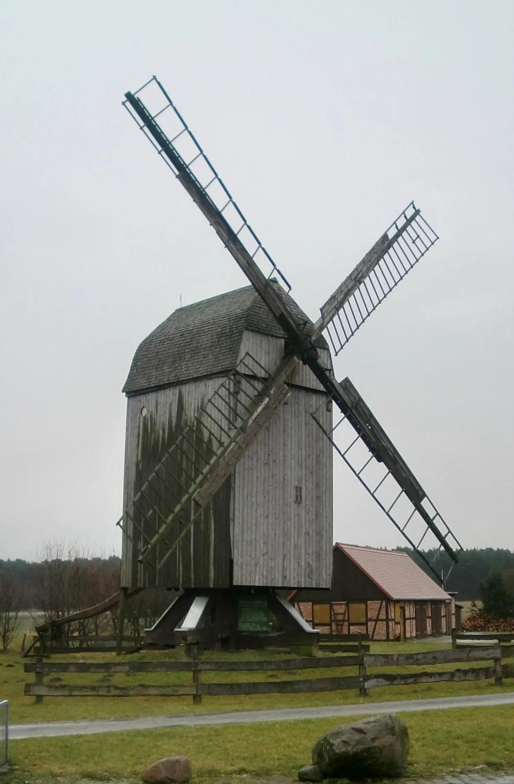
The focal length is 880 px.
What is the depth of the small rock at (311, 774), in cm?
857.8
